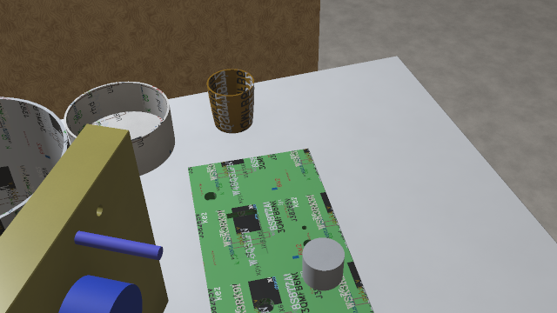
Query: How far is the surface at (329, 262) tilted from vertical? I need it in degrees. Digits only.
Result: 90
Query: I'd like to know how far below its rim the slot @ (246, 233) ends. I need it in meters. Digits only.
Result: 0.006
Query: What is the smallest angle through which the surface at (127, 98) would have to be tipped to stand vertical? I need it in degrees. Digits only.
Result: 0
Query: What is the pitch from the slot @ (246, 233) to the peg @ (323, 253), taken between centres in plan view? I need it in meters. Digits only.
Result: 0.070
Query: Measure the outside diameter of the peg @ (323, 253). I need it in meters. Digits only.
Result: 0.030
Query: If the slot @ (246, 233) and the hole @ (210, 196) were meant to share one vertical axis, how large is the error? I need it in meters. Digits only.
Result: 0.052
